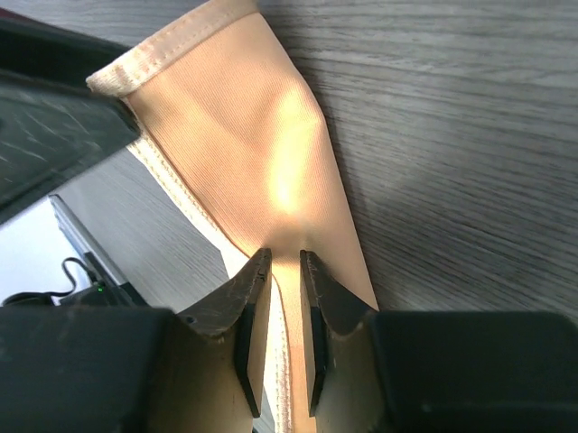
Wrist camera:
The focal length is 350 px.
Query: Out of the point at column 11, row 105 and the point at column 182, row 179, which one is the farther away? Format: JSON
Result: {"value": "point at column 182, row 179"}
Query: How far into the scene is the point at column 478, row 56, counting from the camera (m)? No need to be exact. Format: JSON
Result: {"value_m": 0.09}
Query: Is the point at column 93, row 266 or is the point at column 376, row 212 the farther one from the camera? Format: JSON
Result: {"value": "point at column 93, row 266"}
Query: So how far away from us is the point at column 383, row 244 in this picture (m)? No need to be exact. Format: JSON
Result: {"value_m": 0.13}
Query: If you stretched a string from the point at column 11, row 105 straight to the point at column 478, row 56, how long would it be (m)? No need to be exact. Format: JSON
Result: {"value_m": 0.12}
Query: How far does the camera sit from the point at column 519, row 112 (m)? No need to be exact. Format: JSON
Result: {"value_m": 0.08}
